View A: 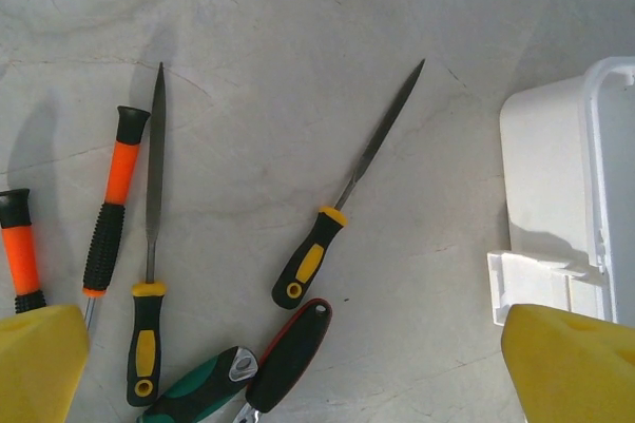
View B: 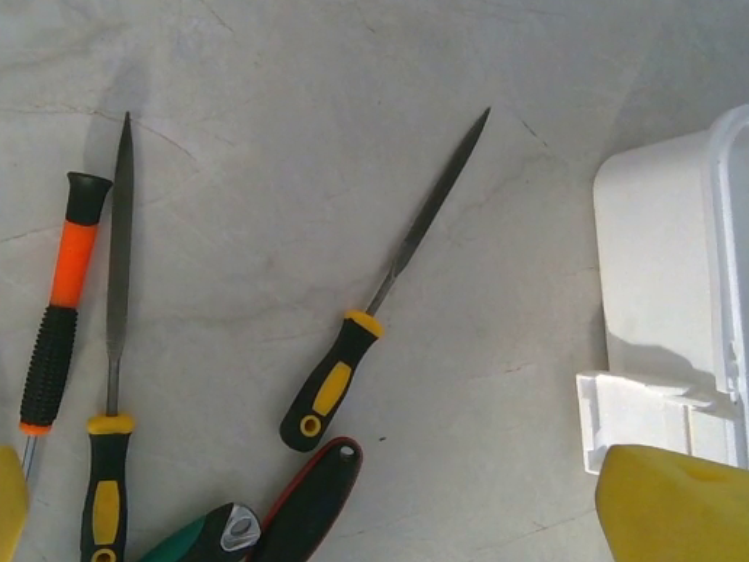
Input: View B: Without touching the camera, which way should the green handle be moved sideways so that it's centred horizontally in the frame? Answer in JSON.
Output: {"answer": "right"}
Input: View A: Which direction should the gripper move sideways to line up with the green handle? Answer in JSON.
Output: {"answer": "left"}
